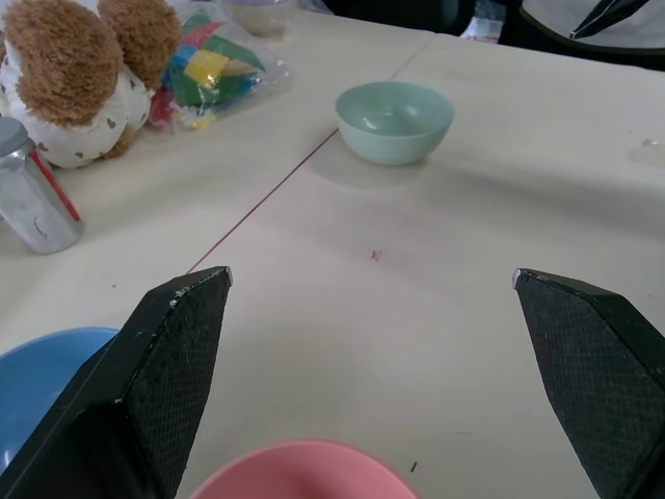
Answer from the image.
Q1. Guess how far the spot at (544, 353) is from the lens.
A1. 89mm.

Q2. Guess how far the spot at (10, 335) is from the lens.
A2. 293mm.

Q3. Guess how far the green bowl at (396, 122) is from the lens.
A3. 453mm.

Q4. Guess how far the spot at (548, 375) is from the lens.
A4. 87mm.

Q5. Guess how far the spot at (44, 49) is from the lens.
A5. 319mm.

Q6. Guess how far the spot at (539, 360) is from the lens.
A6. 91mm.

